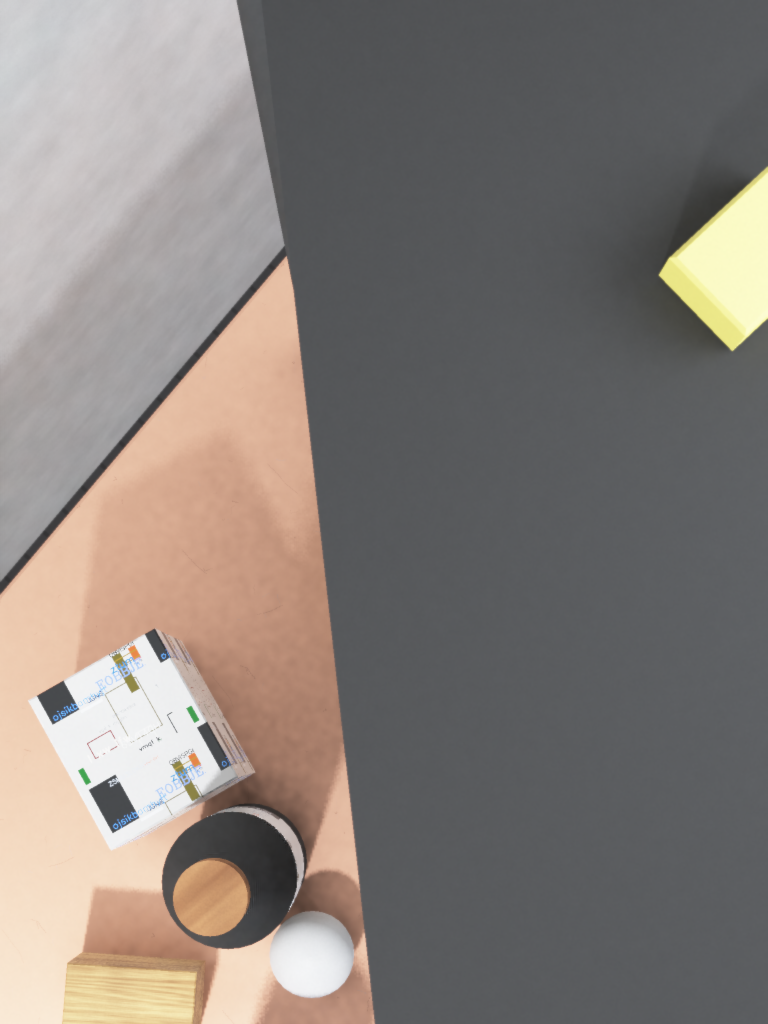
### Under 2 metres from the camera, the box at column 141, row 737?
yes

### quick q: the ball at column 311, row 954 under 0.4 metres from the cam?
no

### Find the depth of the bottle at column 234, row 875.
0.783 metres

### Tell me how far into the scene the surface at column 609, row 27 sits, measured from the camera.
0.482 metres

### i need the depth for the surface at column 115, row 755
0.894 metres

